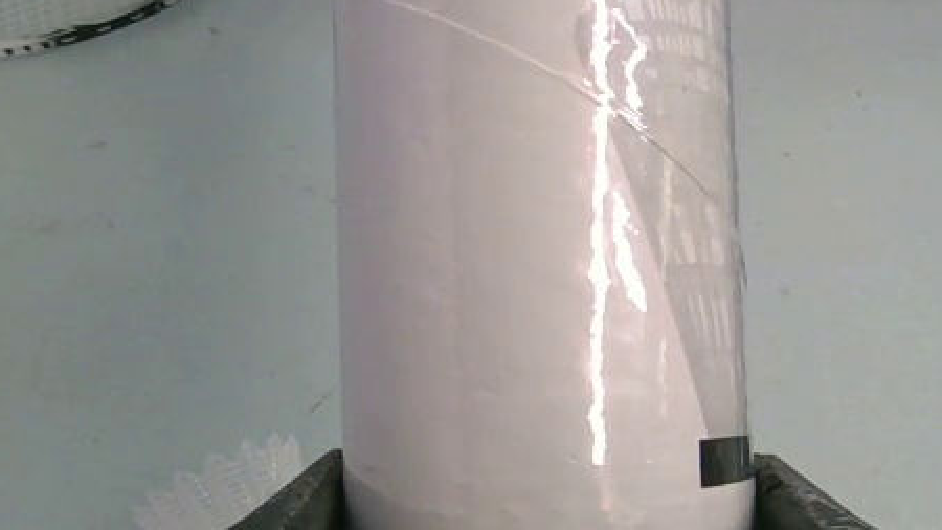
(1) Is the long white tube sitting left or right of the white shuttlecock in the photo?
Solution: right
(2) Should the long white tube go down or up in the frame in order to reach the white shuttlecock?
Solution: down
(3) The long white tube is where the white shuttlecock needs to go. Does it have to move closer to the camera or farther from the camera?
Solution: closer
